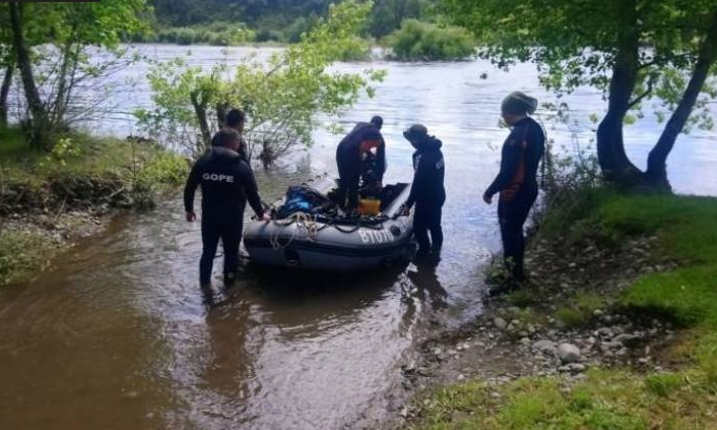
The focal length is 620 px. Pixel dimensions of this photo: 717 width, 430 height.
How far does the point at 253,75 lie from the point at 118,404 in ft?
27.0

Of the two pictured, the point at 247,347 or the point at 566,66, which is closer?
the point at 247,347

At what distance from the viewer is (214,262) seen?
728 cm

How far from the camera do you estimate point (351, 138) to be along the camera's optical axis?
7.61 m

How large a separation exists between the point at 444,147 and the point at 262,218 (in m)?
9.00

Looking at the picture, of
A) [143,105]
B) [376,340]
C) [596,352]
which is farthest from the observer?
[143,105]

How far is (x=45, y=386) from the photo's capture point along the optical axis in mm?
4458

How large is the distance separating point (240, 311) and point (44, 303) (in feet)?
6.21

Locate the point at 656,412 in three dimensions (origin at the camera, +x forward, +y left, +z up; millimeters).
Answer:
(3414, -1644, -1088)

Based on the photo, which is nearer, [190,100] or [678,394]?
[678,394]

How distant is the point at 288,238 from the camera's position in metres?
6.38

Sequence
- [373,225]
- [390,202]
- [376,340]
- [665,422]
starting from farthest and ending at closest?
[390,202] → [373,225] → [376,340] → [665,422]

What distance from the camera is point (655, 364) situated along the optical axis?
4090 mm

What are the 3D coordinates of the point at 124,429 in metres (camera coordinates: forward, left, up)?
(4.00, 1.53, -1.40)

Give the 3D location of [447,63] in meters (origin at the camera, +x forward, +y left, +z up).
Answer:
(39.62, -5.69, 9.70)

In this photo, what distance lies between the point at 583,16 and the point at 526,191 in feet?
9.05

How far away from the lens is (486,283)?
6.78 m

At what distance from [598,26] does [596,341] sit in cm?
414

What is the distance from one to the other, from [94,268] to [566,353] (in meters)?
5.15

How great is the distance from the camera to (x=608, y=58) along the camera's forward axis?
775 centimetres

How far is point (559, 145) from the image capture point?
14049 millimetres

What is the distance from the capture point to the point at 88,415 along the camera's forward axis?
4132mm

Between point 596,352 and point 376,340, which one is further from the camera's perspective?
point 376,340
